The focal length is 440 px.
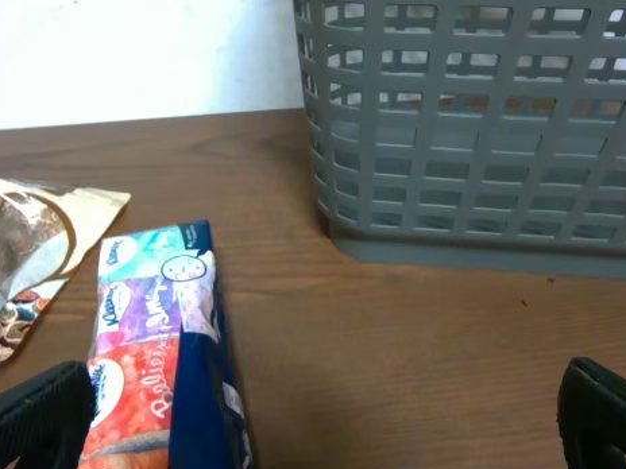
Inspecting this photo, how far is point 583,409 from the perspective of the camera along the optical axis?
0.274 feet

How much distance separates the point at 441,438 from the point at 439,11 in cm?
22.8

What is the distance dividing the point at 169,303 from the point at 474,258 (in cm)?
23.4

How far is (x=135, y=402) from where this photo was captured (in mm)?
190

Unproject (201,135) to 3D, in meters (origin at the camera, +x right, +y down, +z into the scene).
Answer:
(-0.140, -0.125, 0.547)

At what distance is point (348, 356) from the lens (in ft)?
0.948

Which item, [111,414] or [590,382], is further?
[111,414]

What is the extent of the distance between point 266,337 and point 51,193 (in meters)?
0.230

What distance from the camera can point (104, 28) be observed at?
1.684 feet

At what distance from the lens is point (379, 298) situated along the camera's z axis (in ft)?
1.082

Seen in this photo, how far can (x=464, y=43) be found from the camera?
0.750ft

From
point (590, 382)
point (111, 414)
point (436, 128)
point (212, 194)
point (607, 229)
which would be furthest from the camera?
point (212, 194)

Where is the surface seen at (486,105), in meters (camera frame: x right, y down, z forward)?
(0.098, -0.073, 0.251)

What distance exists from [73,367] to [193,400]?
0.388 feet

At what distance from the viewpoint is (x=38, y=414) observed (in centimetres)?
7.3

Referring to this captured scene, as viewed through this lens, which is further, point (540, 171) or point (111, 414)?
point (540, 171)

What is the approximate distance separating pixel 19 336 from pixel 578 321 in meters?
0.386

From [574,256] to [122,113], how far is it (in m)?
0.544

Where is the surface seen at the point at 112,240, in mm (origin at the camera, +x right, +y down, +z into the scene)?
(-138, 4, 296)

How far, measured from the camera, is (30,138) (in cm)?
53.7

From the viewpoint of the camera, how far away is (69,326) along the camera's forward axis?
30.4 centimetres

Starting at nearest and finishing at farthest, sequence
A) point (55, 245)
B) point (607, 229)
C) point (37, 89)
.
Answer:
1. point (607, 229)
2. point (55, 245)
3. point (37, 89)

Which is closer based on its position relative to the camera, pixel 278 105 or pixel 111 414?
pixel 111 414
